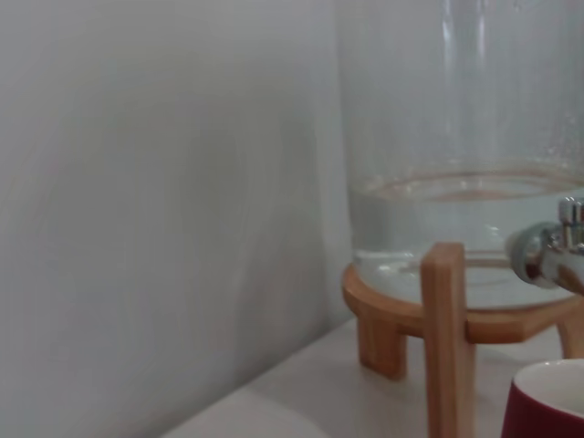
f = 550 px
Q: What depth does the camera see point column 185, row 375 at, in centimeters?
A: Somewhere near 40.5 centimeters.
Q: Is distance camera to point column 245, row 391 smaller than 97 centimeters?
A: yes
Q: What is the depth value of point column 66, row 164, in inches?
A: Point column 66, row 164 sits about 12.8 inches away.
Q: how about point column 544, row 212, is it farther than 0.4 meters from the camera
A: no
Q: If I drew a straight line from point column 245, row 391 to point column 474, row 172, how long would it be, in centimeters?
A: 23.9 centimeters
